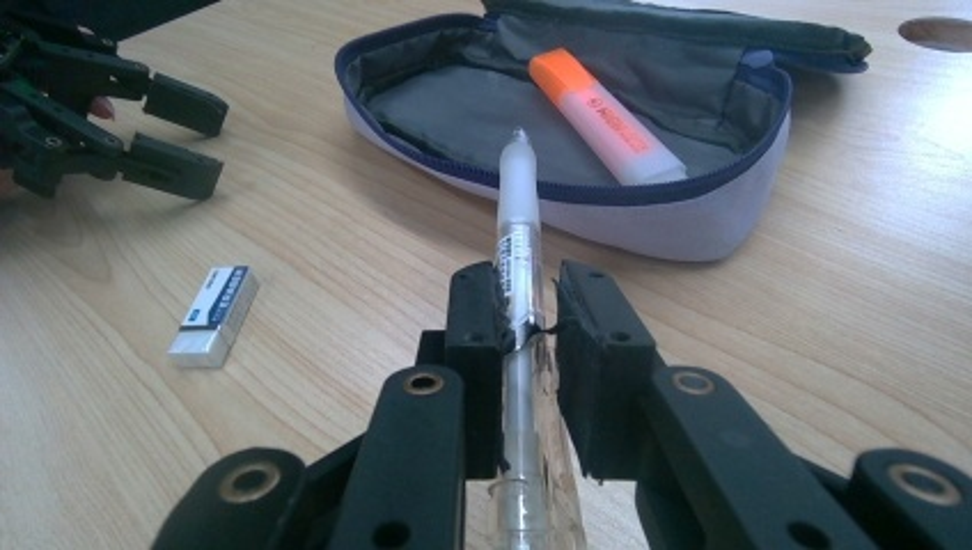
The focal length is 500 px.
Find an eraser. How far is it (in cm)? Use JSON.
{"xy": [205, 340], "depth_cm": 18.5}
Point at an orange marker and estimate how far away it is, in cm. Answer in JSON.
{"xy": [636, 154], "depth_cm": 21.6}
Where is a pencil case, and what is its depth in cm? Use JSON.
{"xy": [693, 65], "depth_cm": 24.8}
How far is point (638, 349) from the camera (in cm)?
7.2
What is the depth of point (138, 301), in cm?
21.8
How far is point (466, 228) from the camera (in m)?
0.23
